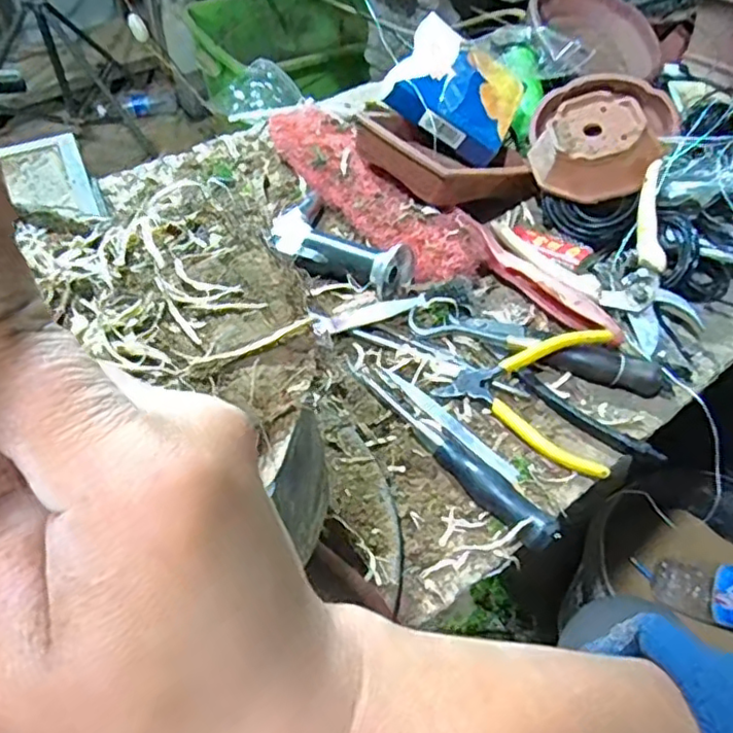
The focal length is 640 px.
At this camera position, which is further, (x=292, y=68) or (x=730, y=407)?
(x=292, y=68)

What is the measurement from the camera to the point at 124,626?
112 millimetres

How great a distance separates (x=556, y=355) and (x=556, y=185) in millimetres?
165

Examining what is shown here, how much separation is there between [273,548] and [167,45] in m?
2.05

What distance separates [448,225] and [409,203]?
3.8 cm

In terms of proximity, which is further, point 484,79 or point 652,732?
point 484,79

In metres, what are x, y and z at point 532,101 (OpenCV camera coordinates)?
(0.165, -0.264, 0.640)

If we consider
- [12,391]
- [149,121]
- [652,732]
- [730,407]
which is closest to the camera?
[12,391]

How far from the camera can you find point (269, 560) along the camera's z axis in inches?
5.49

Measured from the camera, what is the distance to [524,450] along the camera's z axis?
1.374ft

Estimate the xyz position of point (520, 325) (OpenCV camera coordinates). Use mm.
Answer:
(115, -30, 479)

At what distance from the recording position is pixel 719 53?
64.7 cm

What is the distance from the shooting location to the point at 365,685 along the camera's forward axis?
157 millimetres

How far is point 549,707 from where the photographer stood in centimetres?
17.5

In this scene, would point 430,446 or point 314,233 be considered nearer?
point 430,446

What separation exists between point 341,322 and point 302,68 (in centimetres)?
123.5

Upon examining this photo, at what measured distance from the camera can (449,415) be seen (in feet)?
1.40

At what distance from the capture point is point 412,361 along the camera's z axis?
451mm

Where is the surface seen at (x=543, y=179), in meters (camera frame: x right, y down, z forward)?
(0.149, -0.158, 0.544)

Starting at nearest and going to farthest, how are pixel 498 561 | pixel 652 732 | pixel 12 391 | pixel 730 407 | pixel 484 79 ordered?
1. pixel 12 391
2. pixel 652 732
3. pixel 498 561
4. pixel 484 79
5. pixel 730 407

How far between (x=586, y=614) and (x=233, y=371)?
478mm

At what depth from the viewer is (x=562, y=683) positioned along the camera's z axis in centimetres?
18.7

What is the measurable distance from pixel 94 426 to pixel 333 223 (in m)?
0.47
